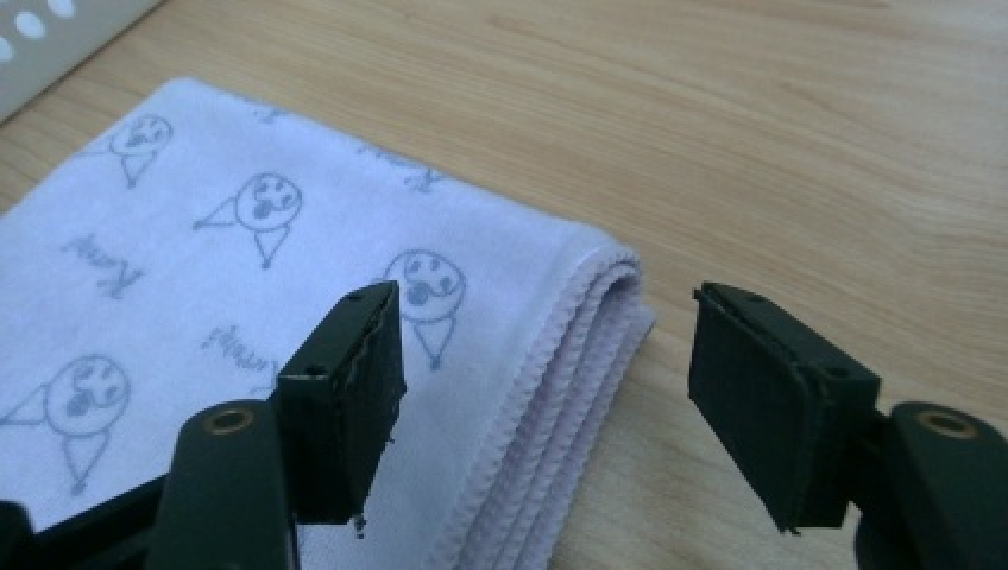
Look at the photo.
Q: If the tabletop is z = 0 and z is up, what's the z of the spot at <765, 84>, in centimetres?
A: About 0.0 centimeters
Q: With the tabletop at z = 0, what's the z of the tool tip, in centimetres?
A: About 2.8 centimeters
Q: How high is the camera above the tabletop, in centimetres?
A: About 12.9 centimeters
